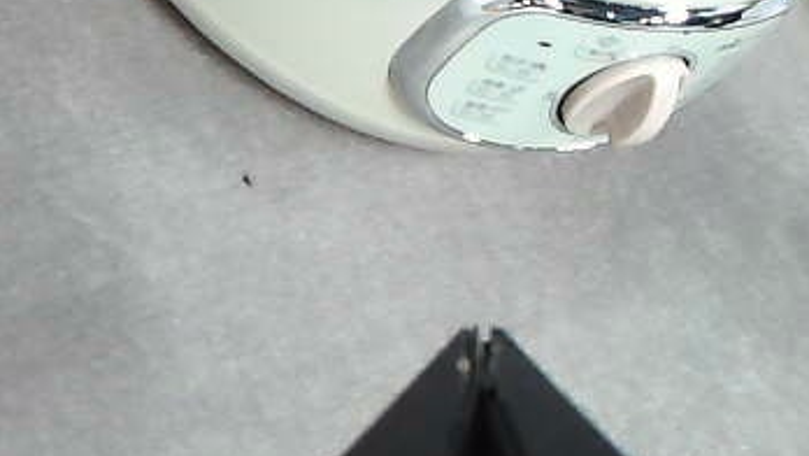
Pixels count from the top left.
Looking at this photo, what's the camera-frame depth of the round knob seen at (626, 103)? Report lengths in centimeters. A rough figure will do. approx. 30 centimeters
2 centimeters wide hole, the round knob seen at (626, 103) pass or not nope
